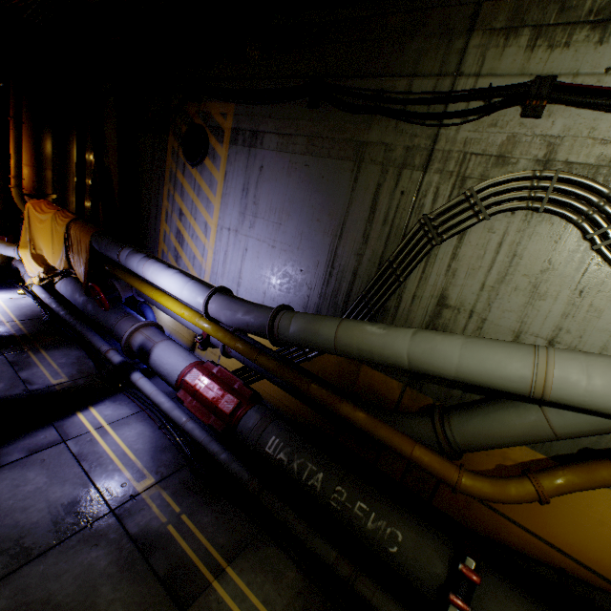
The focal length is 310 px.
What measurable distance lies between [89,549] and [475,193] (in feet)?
19.9

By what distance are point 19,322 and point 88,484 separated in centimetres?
541

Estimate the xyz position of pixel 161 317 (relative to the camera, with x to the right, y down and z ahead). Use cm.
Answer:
(-382, 32, 812)

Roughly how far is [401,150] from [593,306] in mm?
2949

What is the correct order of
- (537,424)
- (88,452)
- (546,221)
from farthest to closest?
(88,452)
(546,221)
(537,424)

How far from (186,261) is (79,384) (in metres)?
3.27

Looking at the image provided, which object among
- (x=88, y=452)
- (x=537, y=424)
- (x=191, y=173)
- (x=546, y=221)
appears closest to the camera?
(x=537, y=424)

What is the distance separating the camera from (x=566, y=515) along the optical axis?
365 cm

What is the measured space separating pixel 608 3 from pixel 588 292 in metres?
2.83

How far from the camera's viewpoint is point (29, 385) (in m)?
5.46

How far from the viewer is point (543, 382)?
263 centimetres

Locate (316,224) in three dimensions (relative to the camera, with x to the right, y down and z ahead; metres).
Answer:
(0.18, -1.35, 5.12)

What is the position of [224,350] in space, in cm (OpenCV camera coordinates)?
(-151, 85, 571)

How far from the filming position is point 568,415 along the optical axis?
295cm

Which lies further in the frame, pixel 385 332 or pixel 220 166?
pixel 220 166

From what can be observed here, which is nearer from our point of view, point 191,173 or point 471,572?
point 471,572

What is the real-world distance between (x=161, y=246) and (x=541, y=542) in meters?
8.88

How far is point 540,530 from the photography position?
3.82 m

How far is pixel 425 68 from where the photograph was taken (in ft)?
12.9

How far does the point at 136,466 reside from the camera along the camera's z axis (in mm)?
4469

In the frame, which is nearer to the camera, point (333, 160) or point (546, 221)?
point (546, 221)

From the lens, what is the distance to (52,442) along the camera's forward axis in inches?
177

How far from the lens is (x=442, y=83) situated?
3852 mm
